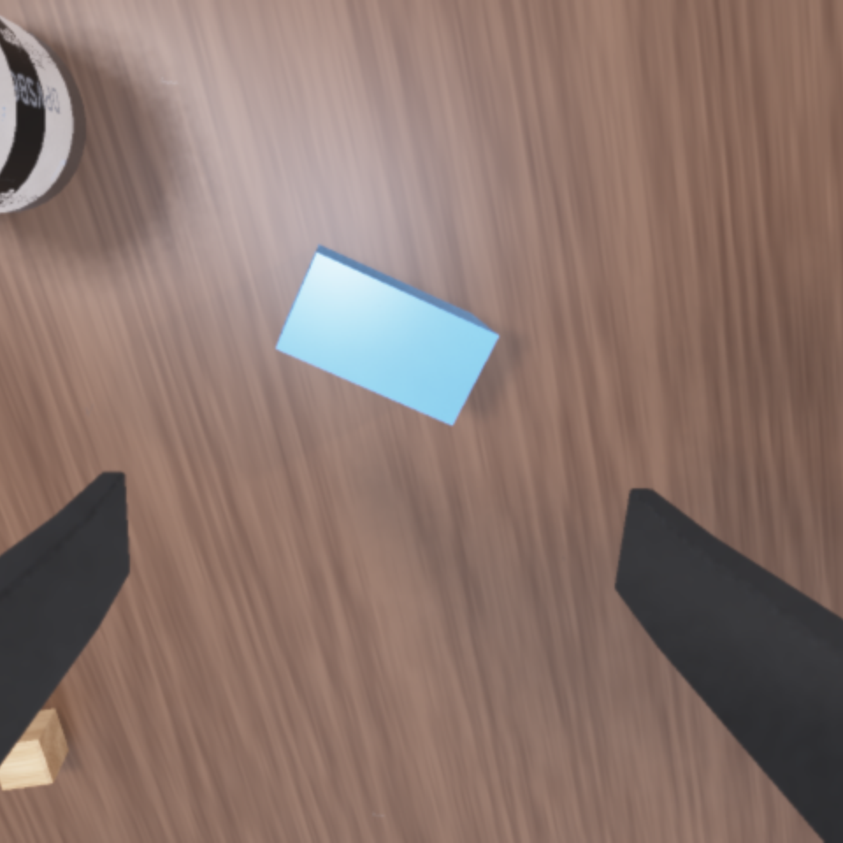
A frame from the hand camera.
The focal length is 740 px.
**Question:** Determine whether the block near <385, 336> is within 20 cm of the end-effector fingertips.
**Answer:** Yes.

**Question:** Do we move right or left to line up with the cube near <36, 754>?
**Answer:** It's left for the cube near <36, 754>.

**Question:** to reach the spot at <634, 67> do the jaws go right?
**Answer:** Yes.

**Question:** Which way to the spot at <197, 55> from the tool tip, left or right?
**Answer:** Pretty sure it's left.

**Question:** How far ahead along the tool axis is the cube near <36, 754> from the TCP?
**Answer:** Looks like 12.1 cm.

